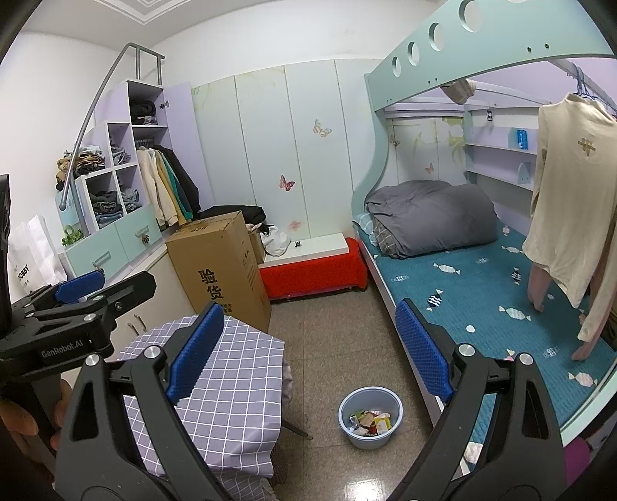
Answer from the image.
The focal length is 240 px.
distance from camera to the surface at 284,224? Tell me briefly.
It's roughly 1.98m from the lens.

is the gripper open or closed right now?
it's open

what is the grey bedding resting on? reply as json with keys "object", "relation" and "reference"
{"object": "grey bedding", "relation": "on", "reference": "bed"}

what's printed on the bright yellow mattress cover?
it's teal, not yellow, with fish on it

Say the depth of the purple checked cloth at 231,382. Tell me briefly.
0.47m or so.

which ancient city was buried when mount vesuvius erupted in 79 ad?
pompeii was buried under ash and pumice, along with nearby towns like herculaneum.

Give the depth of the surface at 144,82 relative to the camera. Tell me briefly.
The depth is 1.14m.

